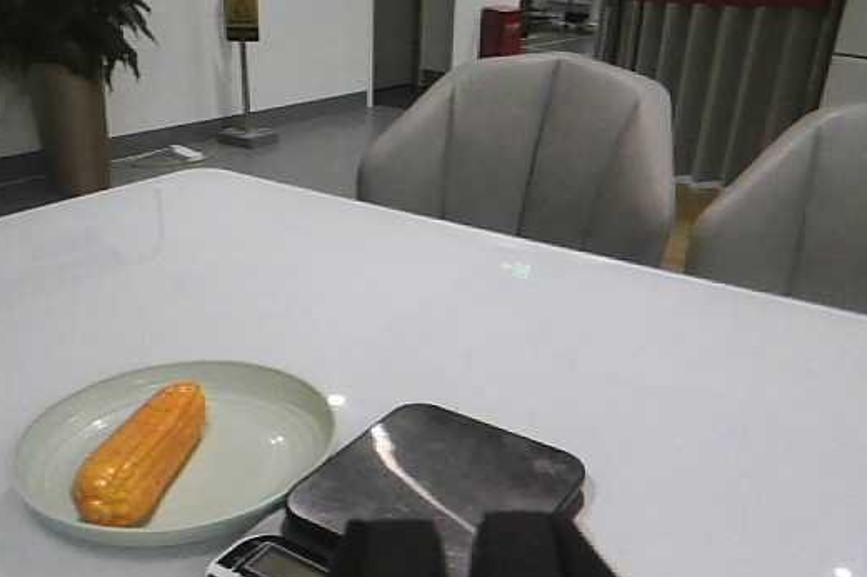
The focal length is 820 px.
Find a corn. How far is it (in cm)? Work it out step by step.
Position in the image: (132, 467)
Edge pixels: (113, 433), (175, 475)
Apparent size = sqrt((175 - 113)^2 + (475 - 433)^2) = 75 px
True size: about 4.4 cm
Depth = focal length * true size / apparent size = 820 * 4.4 / 75 = 48.1 cm
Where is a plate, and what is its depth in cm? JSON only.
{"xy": [269, 429], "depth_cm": 57.1}
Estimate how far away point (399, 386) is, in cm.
65.0
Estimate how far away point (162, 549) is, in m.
0.471
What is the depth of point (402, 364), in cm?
68.2
